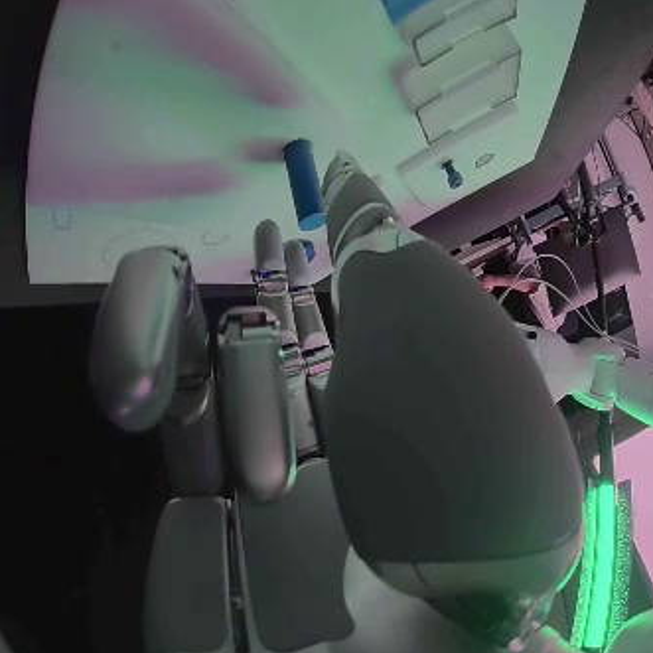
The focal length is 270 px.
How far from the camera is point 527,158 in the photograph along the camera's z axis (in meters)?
0.238

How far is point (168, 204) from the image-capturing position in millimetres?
153

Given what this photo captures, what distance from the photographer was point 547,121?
6.71 inches

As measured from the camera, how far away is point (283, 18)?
76 millimetres

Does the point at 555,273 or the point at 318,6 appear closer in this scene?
the point at 318,6

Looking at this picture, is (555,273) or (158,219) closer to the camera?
(158,219)

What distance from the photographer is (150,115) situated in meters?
0.093

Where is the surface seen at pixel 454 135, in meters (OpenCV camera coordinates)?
(0.098, -0.120, 0.169)

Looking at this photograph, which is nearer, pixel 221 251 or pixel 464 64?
pixel 464 64

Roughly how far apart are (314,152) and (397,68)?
0.224ft

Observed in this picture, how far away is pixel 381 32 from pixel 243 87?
0.220 ft

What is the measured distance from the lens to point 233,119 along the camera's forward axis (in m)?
0.115

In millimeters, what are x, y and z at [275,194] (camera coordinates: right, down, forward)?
(-40, -78, 188)

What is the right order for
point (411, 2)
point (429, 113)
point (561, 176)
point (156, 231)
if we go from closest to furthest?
point (411, 2) → point (429, 113) → point (156, 231) → point (561, 176)

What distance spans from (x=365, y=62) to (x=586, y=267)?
5.162 feet

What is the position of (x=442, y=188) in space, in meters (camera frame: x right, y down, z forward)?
(0.123, -0.119, 0.252)

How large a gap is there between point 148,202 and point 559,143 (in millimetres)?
447

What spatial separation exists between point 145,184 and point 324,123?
109 mm

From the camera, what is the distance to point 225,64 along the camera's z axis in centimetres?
8.7

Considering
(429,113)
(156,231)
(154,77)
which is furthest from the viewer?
(156,231)

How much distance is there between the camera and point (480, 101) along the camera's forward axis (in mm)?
118

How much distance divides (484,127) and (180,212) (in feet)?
0.766

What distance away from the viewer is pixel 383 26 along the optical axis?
87 millimetres
